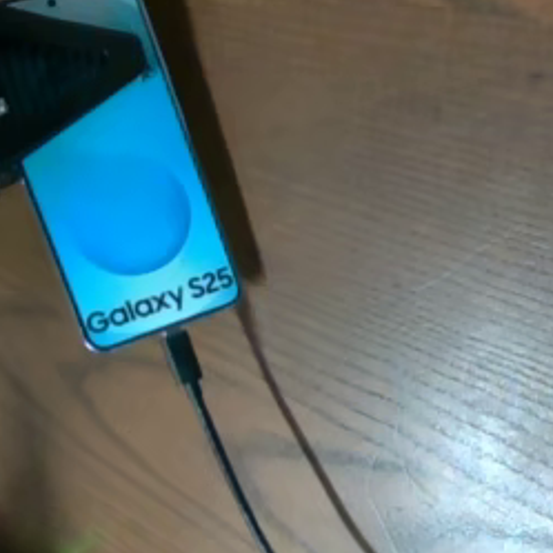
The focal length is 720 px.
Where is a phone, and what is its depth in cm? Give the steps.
Location: (114, 181)
Edges: (28, 185), (188, 130)
Size in the image = sqrt((188 - 28)^2 + (185 - 130)^2) = 169 px
Real size: about 6.7 cm
Distance from the camera = focal length * real size / size in the image = 720 * 6.7 / 169 = 28.5 cm
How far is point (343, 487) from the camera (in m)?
0.329
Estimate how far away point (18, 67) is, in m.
0.268
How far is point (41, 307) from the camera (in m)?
0.401
